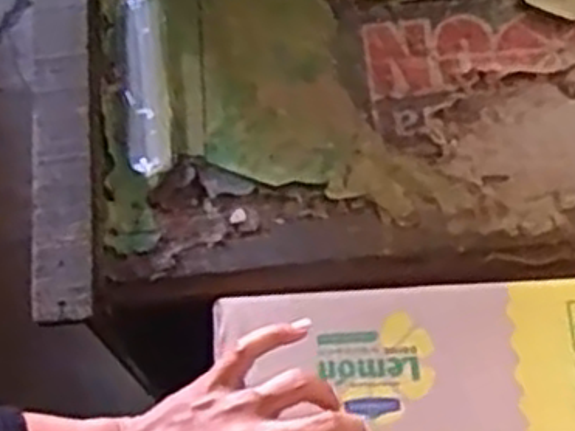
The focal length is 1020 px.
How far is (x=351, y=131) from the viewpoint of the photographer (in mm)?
795

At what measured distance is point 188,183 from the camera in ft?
2.589

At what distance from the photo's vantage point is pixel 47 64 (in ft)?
2.573

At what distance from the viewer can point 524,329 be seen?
644 millimetres

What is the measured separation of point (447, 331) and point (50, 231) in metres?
0.296

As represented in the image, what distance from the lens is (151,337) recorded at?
81.9cm

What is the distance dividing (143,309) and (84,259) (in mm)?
72

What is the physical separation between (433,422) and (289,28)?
1.170 ft

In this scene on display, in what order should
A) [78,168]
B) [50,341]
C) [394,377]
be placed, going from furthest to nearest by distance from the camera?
[50,341] → [78,168] → [394,377]

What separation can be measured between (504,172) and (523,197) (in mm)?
25

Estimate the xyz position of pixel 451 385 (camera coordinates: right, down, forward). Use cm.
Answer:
(10.2, 10.5, 63.3)

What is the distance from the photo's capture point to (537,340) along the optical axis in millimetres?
641

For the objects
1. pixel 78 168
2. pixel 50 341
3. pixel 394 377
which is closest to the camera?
pixel 394 377

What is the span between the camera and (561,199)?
77.3cm

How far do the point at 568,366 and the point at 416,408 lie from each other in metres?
0.099

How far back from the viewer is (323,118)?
80.1 cm

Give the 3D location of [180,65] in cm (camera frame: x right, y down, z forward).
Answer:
(-8.7, -12.2, 83.2)

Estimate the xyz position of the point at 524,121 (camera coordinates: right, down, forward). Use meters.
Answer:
(0.186, -0.073, 0.796)

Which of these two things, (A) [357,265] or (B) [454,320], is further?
(A) [357,265]

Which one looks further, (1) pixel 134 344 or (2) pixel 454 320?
(1) pixel 134 344

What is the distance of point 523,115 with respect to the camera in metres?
0.798

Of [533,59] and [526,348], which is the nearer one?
[526,348]

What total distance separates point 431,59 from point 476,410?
31.5cm
